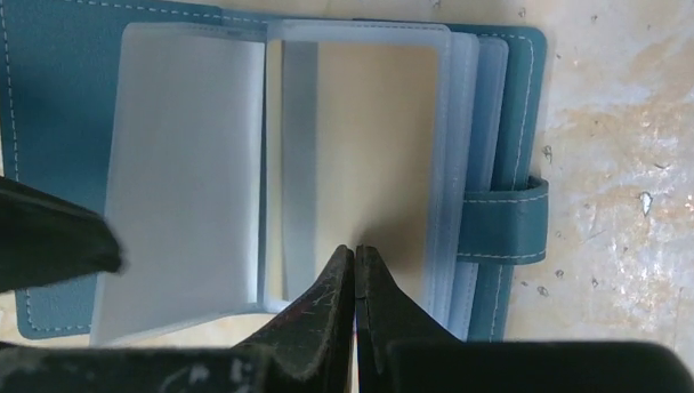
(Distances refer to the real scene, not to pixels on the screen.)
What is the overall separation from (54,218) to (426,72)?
92mm

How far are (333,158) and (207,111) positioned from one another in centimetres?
4.1

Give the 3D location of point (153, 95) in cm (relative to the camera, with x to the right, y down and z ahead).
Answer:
(-5.4, -2.8, 14.0)

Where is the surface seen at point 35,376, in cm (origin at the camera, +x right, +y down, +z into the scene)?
(-2.0, 1.2, 3.3)

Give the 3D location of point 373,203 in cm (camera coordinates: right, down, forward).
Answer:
(0.8, 0.2, 14.7)

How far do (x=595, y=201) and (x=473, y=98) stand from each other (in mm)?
48

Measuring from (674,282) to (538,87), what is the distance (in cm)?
6.9

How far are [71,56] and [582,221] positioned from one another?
15.3 cm

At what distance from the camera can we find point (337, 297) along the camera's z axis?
10.0cm

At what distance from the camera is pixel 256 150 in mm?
164

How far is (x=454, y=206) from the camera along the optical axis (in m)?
0.14

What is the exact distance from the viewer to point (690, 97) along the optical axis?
0.13 metres

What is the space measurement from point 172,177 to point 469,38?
0.09 meters

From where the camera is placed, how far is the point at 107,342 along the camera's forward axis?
0.482 ft

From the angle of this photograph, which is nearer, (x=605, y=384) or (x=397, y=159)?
(x=605, y=384)

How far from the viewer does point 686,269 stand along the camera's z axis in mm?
135

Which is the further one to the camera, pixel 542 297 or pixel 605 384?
pixel 542 297

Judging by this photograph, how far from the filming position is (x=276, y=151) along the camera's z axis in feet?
0.52

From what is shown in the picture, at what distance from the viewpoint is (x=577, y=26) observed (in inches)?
5.26

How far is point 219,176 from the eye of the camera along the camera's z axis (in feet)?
0.52
